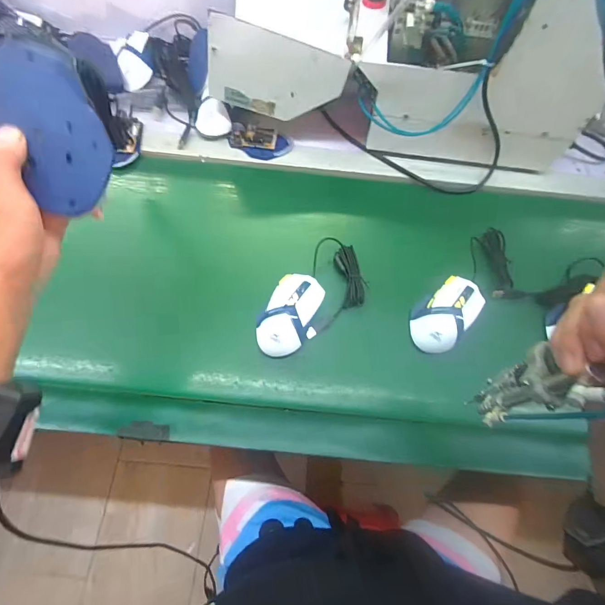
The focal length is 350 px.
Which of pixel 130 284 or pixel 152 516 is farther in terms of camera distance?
pixel 152 516

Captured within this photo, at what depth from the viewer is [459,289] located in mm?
490

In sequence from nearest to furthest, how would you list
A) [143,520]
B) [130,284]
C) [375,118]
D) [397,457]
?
[397,457], [130,284], [375,118], [143,520]

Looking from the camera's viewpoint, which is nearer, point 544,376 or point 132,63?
point 544,376

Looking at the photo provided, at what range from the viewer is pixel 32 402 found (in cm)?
25.4

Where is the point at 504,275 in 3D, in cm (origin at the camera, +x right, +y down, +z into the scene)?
(31.2, -4.0, 53.5)

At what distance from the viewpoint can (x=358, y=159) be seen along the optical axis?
0.66 meters

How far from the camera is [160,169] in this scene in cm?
64.4

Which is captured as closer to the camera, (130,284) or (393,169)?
(130,284)

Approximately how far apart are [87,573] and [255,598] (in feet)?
3.02

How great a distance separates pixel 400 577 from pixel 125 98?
0.90m

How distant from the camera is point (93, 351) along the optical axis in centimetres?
48.5

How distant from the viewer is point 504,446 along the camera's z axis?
1.401ft

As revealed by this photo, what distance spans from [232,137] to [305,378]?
45.8cm

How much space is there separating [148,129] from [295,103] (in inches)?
11.05

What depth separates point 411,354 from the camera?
0.49m

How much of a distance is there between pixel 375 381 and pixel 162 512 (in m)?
0.96

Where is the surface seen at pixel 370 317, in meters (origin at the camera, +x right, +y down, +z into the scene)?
(0.101, 0.023, 0.506)

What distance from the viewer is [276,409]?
0.45 meters

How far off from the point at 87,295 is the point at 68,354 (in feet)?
0.27

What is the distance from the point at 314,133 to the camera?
67.3 centimetres

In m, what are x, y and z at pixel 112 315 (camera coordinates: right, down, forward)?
(-0.270, 0.020, 0.498)

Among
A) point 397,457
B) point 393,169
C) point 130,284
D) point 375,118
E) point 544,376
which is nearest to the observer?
point 544,376
